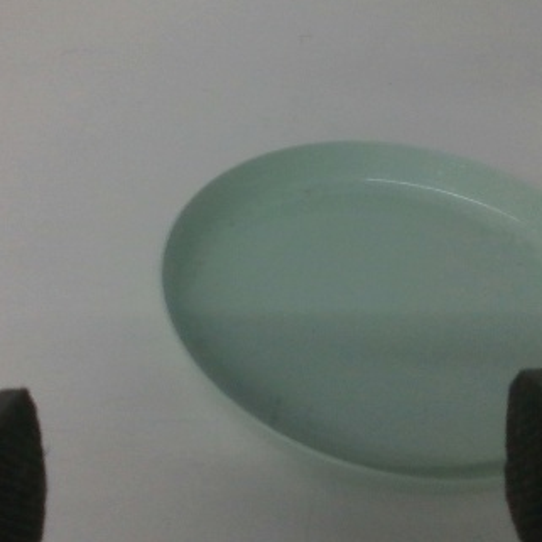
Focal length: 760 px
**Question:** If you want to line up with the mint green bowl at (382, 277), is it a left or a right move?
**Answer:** right

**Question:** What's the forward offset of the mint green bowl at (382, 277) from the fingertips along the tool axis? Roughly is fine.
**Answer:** 19 centimeters

